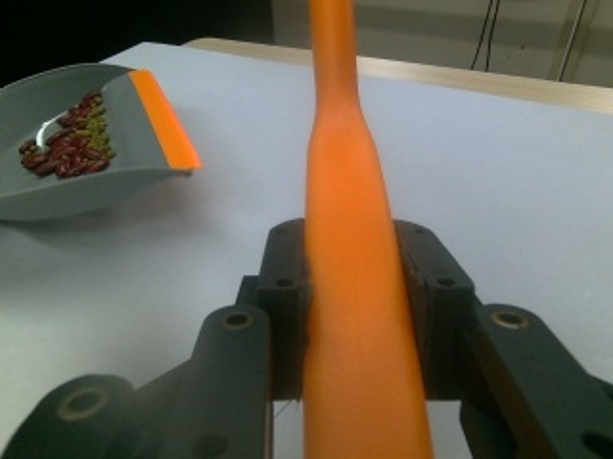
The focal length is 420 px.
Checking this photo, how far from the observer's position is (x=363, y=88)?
388 mm

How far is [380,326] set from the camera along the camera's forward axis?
0.267ft

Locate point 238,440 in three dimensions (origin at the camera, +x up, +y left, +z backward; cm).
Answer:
(-2.4, 0.8, -4.7)

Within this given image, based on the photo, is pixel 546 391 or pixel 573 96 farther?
pixel 573 96

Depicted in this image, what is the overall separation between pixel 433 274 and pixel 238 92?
36.9 centimetres

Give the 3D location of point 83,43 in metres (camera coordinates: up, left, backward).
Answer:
(0.371, 0.443, -0.823)

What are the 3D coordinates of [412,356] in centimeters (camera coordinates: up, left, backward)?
(-2.4, -2.0, -7.9)

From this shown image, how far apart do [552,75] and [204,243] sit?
1381 millimetres

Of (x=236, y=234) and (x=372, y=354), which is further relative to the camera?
(x=236, y=234)

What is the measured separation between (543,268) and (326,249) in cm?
16.0

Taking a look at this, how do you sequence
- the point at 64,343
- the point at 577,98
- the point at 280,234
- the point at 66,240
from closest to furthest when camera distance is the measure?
the point at 280,234, the point at 64,343, the point at 66,240, the point at 577,98

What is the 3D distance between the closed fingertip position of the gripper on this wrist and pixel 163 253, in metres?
0.157

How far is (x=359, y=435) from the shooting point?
2.71 inches

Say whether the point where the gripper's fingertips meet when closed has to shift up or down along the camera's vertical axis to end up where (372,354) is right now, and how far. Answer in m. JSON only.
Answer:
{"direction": "down", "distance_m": 0.017}

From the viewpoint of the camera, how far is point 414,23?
1.341m

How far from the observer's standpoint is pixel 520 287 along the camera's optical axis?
19.8 cm

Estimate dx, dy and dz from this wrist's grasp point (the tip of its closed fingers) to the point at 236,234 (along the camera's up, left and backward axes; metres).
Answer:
(0.003, 0.051, -0.135)

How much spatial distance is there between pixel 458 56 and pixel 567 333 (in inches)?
53.26

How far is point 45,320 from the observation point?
0.210 metres

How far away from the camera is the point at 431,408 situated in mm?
157

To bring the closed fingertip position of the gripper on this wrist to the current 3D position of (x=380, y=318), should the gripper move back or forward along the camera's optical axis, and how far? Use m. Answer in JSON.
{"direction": "back", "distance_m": 0.030}

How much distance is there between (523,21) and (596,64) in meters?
0.242

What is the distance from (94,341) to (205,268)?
63mm

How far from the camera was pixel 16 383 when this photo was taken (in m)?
0.184

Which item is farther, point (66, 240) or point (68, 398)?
point (66, 240)

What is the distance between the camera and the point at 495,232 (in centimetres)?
22.9

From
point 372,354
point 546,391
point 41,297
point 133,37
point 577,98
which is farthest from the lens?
point 133,37
